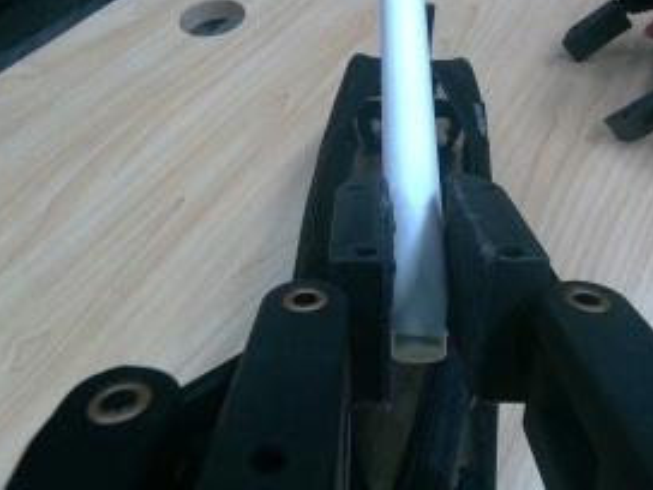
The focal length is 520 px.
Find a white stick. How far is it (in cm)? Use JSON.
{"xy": [411, 142], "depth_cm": 11.3}
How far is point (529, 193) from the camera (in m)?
0.285
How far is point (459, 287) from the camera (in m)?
0.089
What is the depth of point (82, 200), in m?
0.290
